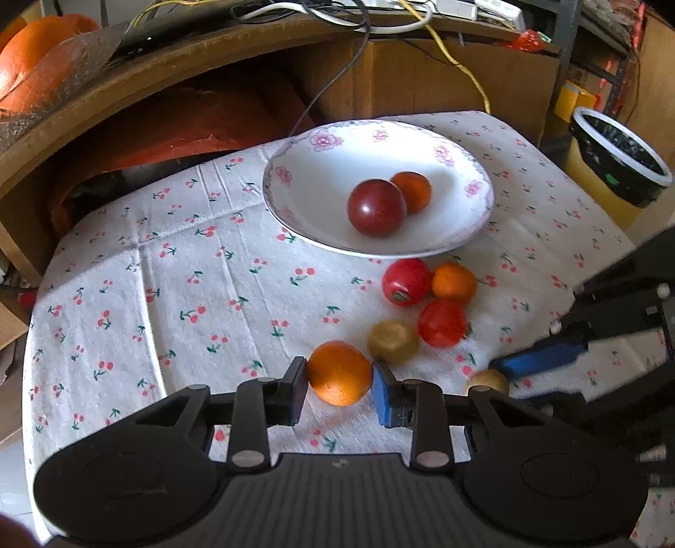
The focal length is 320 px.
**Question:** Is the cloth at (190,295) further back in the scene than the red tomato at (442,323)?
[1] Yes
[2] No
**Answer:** [1] Yes

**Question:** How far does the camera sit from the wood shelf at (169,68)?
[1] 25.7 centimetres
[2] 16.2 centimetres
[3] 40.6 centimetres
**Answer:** [2] 16.2 centimetres

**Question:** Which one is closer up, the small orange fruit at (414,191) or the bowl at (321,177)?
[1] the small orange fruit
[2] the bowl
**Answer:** [1] the small orange fruit

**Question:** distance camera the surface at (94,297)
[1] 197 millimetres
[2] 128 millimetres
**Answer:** [1] 197 millimetres

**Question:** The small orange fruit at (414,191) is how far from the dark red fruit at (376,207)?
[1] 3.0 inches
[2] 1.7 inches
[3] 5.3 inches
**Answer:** [2] 1.7 inches

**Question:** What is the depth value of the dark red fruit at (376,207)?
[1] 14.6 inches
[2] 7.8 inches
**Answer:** [2] 7.8 inches

